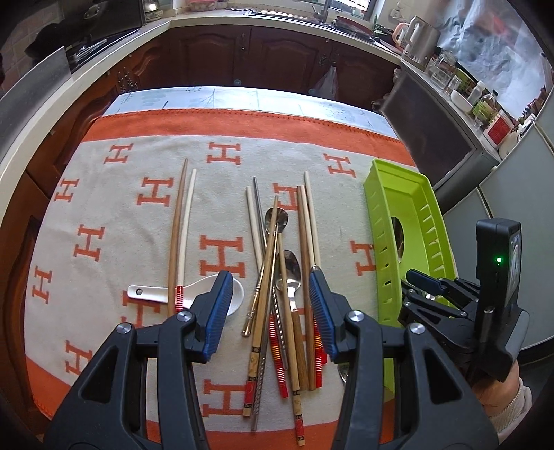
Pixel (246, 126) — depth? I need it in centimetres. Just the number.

32

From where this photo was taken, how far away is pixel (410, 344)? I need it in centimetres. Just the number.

5

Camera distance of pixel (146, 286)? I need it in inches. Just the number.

7

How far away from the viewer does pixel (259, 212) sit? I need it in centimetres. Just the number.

24

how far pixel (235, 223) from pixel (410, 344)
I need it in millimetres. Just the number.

206

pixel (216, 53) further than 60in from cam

No.

